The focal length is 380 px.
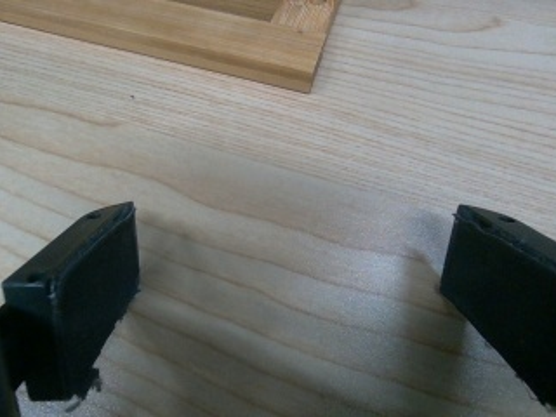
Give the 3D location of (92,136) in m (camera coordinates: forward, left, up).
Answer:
(0.119, 0.061, 0.024)

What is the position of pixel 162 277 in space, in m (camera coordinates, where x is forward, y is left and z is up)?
(0.100, 0.031, -0.019)

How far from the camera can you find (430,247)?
11.0 centimetres

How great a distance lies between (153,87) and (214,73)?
0.073 feet

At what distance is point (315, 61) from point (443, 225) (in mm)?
67

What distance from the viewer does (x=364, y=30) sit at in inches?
5.84

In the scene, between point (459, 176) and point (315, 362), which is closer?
point (315, 362)

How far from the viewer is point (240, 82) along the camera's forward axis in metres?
0.133

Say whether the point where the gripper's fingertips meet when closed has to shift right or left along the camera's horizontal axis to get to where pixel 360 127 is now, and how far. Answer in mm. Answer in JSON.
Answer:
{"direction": "right", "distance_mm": 26}

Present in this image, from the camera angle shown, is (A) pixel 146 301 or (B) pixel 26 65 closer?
(A) pixel 146 301

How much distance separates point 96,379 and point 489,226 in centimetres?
9.4

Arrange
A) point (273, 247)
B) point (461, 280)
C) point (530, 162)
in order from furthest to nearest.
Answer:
point (530, 162) > point (273, 247) > point (461, 280)

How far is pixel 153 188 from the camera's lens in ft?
0.368

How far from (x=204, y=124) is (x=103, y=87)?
0.040 metres

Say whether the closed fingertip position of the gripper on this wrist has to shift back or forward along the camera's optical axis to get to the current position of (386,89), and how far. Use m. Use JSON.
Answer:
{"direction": "forward", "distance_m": 0.024}

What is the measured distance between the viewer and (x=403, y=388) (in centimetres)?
9.2

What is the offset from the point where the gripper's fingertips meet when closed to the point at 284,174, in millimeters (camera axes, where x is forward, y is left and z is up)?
(5, -1, 19)

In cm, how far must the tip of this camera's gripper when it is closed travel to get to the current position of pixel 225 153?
3.3

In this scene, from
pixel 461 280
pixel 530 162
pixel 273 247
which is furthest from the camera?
pixel 530 162

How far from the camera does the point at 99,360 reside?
8.9cm

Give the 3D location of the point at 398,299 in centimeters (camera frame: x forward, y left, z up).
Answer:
(10.2, -3.2, -2.4)

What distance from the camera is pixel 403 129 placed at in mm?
129

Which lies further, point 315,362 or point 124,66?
point 124,66

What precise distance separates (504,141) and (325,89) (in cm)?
6.2

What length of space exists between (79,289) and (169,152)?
6.5 cm

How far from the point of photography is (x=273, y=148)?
0.122 metres

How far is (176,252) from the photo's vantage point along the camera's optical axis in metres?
0.104
